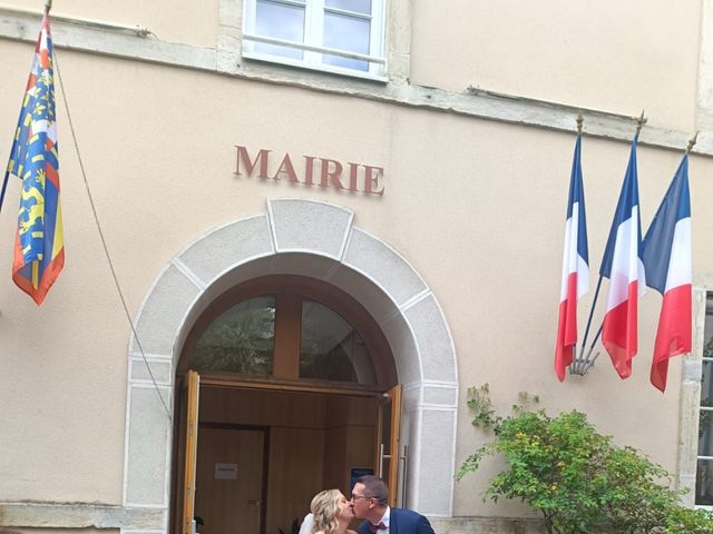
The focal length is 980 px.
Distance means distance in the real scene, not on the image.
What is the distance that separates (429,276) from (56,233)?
2.71 m

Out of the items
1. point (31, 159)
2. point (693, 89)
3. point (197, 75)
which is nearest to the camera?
point (31, 159)

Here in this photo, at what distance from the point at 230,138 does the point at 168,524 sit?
2.73 m

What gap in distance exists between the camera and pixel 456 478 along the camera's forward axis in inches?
278

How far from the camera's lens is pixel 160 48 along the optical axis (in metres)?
6.75

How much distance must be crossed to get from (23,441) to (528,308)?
3739mm

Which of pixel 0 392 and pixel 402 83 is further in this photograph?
pixel 402 83

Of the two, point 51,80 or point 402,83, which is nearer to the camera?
point 51,80

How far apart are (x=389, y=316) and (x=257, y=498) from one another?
18.2 ft

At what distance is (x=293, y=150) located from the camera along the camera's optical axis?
7008 millimetres

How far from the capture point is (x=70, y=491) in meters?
6.26

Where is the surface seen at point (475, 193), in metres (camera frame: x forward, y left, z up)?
(7.46, -0.90, 0.56)

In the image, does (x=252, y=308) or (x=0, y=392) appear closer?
(x=0, y=392)

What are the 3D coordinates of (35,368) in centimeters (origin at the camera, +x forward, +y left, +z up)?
(627, 205, -65)

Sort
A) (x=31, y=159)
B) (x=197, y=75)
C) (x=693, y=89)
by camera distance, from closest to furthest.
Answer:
(x=31, y=159), (x=197, y=75), (x=693, y=89)

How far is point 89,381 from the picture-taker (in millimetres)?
6367

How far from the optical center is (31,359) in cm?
627

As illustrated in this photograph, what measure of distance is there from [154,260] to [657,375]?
3.69 m

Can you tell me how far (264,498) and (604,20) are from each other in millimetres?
7133

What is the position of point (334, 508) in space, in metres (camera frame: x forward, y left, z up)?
(5.63, 0.12, -1.39)

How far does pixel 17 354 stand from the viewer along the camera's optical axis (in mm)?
6242

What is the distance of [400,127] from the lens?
7309mm

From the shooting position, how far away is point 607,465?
22.3ft
